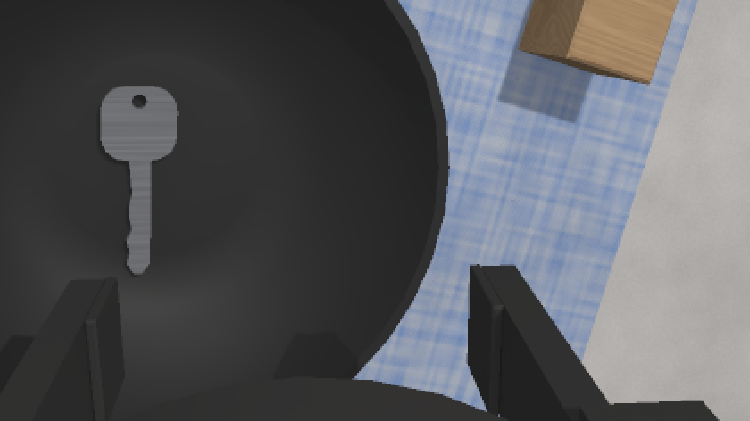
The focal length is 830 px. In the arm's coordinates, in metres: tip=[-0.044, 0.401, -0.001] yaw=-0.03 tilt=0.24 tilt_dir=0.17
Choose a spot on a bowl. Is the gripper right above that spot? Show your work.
Bowl: at (243, 189)
Spot straight below the gripper: (229, 211)
Gap right in the picture: about 0.005 m
Gap up in the picture: about 0.006 m
Picture right, in the arm's axes = (cos(yaw), sin(yaw)) = (cos(-0.03), sin(-0.03)) = (1.000, -0.030)
Picture up, in the arm's axes = (-sin(yaw), cos(yaw)) = (0.030, 1.000)
Move = gap right * picture right + gap up * picture up = 0.005 * (1.000, -0.030) + 0.006 * (0.030, 1.000) = (0.005, 0.006) m
Target = tip + move = (-0.044, 0.401) + (0.005, 0.006) = (-0.039, 0.407) m
Length of the move = sqrt(0.005^2 + 0.006^2) = 0.008 m
Lined up (within 0.02 m)? 0.008 < 0.02, so yes
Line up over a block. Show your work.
Block: at (600, 16)
Spot straight below the gripper: (229, 211)
Gap right in the picture: about 0.103 m
Gap up in the picture: about 0.054 m
Picture right, in the arm's axes = (cos(yaw), sin(yaw)) = (cos(-0.03), sin(-0.03)) = (1.000, -0.030)
Picture up, in the arm's axes = (-sin(yaw), cos(yaw)) = (0.030, 1.000)
Move = gap right * picture right + gap up * picture up = 0.103 * (1.000, -0.030) + 0.054 * (0.030, 1.000) = (0.105, 0.051) m
Target = tip + move = (-0.044, 0.401) + (0.105, 0.051) = (0.061, 0.452) m
Length of the move = sqrt(0.105^2 + 0.051^2) = 0.117 m
Lined up before moving (within 0.02 m)? 0.117 >= 0.02, so no
